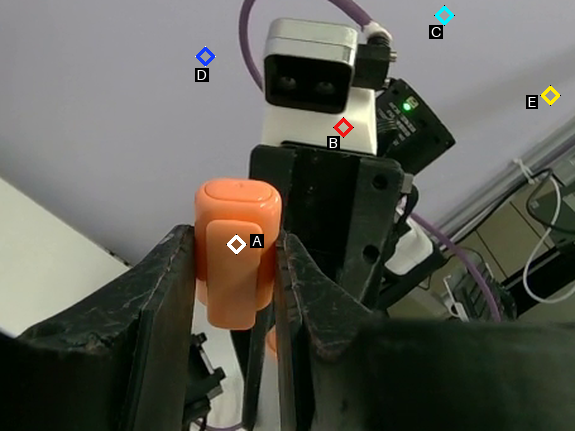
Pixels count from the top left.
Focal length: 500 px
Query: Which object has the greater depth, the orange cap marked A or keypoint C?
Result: keypoint C
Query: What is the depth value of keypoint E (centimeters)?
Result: 72.4
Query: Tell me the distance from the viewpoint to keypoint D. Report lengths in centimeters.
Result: 68.8
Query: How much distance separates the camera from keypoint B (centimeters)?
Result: 25.4
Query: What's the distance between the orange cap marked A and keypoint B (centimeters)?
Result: 14.1
